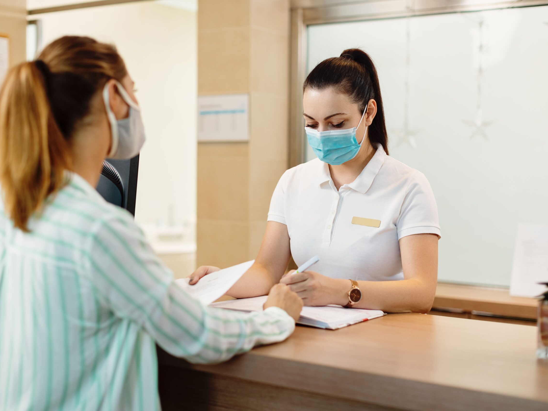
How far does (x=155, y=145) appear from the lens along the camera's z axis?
5.50m

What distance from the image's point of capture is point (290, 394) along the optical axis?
1.11 meters

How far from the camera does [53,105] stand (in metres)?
0.98

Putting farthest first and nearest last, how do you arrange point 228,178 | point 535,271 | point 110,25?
point 110,25
point 228,178
point 535,271

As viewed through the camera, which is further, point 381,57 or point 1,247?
point 381,57

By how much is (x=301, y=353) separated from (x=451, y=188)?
2328mm

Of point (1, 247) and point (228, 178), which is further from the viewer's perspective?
point (228, 178)

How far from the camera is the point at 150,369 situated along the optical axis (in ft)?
3.30

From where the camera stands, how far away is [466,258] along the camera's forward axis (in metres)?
3.14

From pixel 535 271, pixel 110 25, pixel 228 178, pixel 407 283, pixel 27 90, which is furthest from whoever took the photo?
pixel 110 25

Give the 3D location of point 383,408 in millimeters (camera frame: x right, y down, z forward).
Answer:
(199, 369, 1039)

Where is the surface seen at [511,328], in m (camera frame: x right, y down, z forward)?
(0.54, 0.28, 1.32)

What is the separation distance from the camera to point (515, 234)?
302cm

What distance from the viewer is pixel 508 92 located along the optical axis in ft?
9.86

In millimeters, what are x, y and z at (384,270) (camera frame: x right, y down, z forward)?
(334, 197, 1724)

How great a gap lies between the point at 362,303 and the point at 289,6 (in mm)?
2524

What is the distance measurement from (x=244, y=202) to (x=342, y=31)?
1173mm

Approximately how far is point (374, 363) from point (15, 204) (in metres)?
0.67

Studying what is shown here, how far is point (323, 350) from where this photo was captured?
3.55ft

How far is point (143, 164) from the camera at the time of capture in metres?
5.48

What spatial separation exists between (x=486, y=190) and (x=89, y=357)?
2590 mm

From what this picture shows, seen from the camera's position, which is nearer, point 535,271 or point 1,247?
point 1,247

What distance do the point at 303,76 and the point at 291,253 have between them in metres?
1.85
